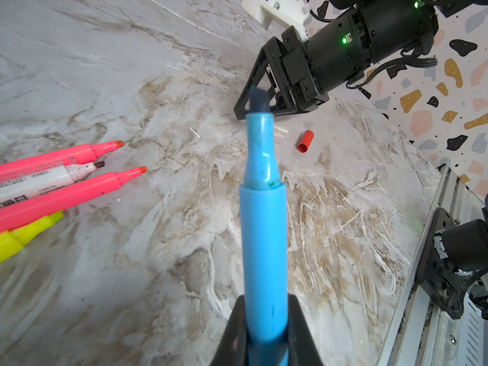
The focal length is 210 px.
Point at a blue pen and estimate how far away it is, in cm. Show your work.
Position in the image: (262, 189)
Edges: (241, 227), (286, 226)
Span in pixels = √((286 - 241)² + (227 - 226)²) = 45 px
Real span ≈ 1.4 cm
Distance = focal length · real span / span in pixels = 210 · 1.4 / 45 = 6.5 cm
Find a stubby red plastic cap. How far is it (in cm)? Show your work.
Position in the image: (303, 146)
Edges: (300, 151), (311, 131)
Span in pixels = √((311 - 300)² + (151 - 131)²) = 23 px
Real span ≈ 3.7 cm
Distance = focal length · real span / span in pixels = 210 · 3.7 / 23 = 33.8 cm
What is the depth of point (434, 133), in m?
0.55
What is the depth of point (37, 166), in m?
0.16
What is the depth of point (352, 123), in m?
0.44
